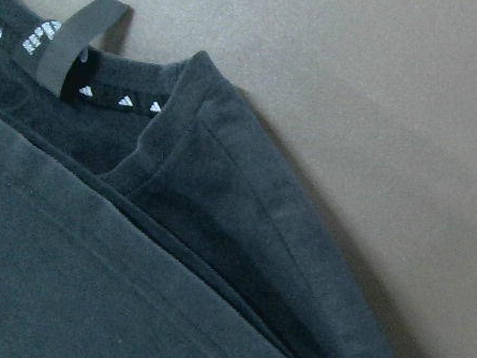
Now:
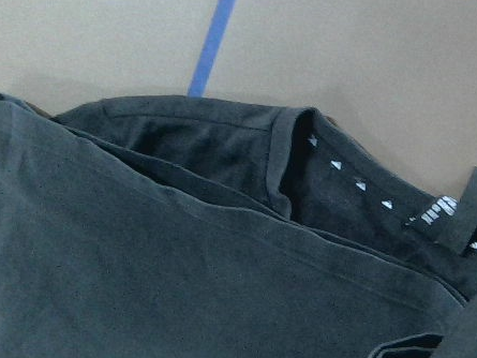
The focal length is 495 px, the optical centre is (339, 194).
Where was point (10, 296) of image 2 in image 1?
out of view
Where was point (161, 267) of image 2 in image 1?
out of view
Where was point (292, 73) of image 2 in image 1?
out of view
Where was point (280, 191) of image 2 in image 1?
out of view
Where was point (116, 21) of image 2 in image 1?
out of view
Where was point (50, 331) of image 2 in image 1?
out of view
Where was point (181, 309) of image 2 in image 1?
out of view
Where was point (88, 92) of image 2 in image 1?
out of view
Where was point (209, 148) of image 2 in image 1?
out of view
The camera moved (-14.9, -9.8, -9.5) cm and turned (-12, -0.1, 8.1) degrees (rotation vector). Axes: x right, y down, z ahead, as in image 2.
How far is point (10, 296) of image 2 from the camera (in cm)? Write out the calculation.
In image 1: out of view, so can't triangulate
Estimated depth ≈ 34.4 cm
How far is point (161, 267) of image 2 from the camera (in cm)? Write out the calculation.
In image 1: out of view, so can't triangulate
Estimated depth ≈ 32.3 cm
